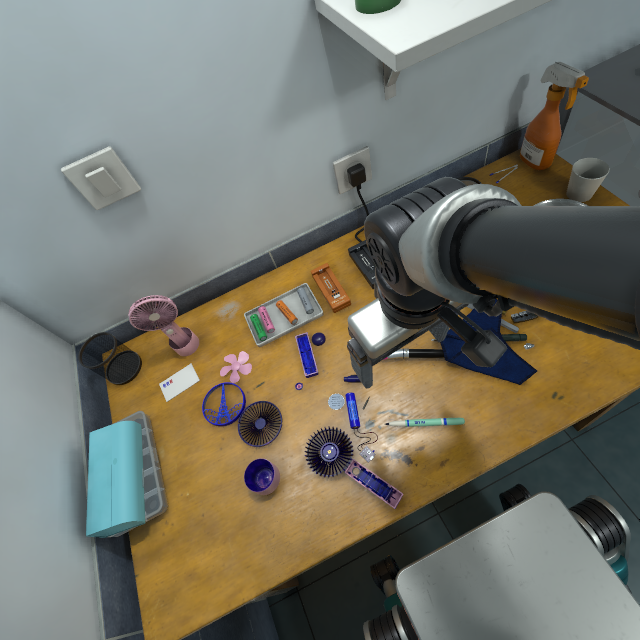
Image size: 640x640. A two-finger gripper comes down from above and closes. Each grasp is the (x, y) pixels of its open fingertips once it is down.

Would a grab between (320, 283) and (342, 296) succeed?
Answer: No

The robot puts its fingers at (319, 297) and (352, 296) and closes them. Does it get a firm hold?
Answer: Yes

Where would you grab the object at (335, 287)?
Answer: [[317, 296], [343, 283]]

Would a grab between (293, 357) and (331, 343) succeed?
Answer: Yes

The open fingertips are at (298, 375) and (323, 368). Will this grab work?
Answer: No

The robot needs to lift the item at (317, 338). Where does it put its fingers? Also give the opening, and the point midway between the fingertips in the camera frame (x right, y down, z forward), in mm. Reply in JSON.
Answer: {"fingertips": [[294, 358], [318, 350]], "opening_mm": 52, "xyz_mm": [-27, 72, 827]}

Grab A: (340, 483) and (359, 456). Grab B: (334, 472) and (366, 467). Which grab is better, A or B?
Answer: A

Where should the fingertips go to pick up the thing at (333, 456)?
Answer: [[327, 481], [353, 436]]

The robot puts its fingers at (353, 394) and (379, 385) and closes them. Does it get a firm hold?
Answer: No

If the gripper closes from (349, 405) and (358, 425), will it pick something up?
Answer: No

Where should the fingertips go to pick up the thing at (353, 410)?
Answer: [[342, 416], [365, 412]]

